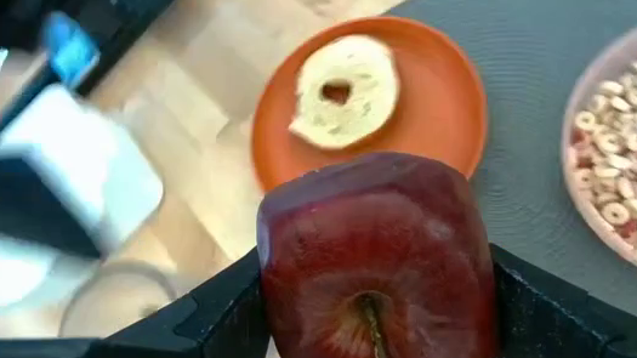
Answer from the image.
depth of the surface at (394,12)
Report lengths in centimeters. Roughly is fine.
37
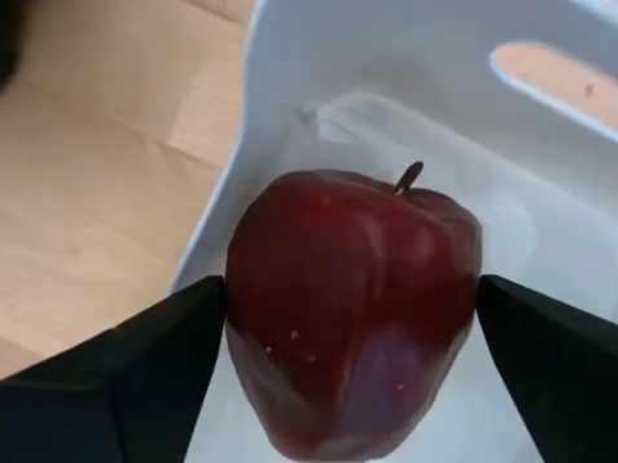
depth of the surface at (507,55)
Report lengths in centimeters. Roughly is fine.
13
